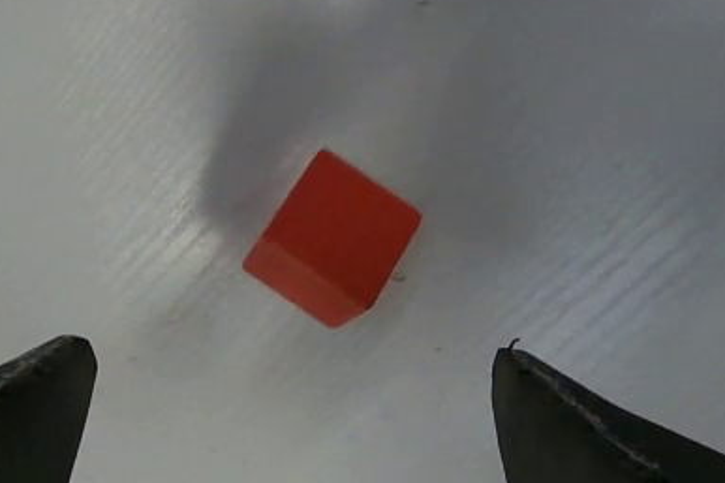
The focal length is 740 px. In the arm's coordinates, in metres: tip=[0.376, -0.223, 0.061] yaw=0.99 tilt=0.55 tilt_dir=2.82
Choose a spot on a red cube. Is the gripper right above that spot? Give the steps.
Red cube: pixel (333, 237)
Where the gripper would land: (314, 301)
Error right in the image ≈ 0.005 m
Error up in the image ≈ 0.016 m
Image right, in the arm's axes = (cos(yaw), sin(yaw)) = (cos(0.99), sin(0.99)) = (0.549, 0.836)
Image up, in the arm's axes = (-sin(yaw), cos(yaw)) = (-0.836, 0.549)
Move = error right * image right + error up * image up = 0.005 * (0.549, 0.836) + 0.016 * (-0.836, 0.549) = (-0.011, 0.013) m
Target = tip + move = (0.376, -0.223) + (-0.011, 0.013) = (0.365, -0.210) m
Length of the move = sqrt((-0.011)^2 + 0.013^2) = 0.017 m
Lined up (within 0.02 m)? 0.017 < 0.02, so yes
